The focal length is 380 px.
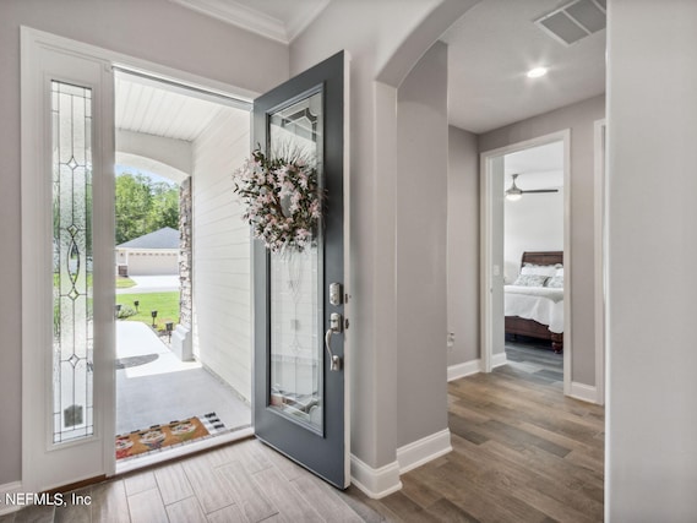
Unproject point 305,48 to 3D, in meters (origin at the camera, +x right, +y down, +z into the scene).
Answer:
(-0.29, -1.46, 2.59)

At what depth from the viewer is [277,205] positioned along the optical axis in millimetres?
2158

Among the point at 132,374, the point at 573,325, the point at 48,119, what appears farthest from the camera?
the point at 132,374

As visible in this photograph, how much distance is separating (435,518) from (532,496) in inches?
22.9

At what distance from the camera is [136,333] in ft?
18.3

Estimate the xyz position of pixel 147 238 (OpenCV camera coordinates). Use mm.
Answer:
(-3171, -368, 5964)

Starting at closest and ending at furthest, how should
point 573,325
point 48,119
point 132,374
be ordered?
point 48,119 → point 573,325 → point 132,374

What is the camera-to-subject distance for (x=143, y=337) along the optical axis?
5.50m

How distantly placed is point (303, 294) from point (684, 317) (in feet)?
5.73

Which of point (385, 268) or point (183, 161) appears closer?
point (385, 268)

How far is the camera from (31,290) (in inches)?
74.9

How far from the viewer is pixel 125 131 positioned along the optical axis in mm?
4453

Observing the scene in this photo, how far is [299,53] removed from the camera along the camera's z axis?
2660 mm

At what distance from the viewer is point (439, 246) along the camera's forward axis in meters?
2.47

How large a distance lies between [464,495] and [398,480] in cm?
35

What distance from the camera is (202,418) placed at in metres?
3.12

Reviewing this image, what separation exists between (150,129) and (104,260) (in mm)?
2988

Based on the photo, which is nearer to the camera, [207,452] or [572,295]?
[207,452]

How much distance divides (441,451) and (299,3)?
119 inches

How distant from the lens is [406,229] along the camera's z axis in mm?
2319

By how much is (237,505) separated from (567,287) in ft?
10.8

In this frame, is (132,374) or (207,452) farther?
(132,374)

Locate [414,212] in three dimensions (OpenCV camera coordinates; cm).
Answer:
(41, -31, 236)
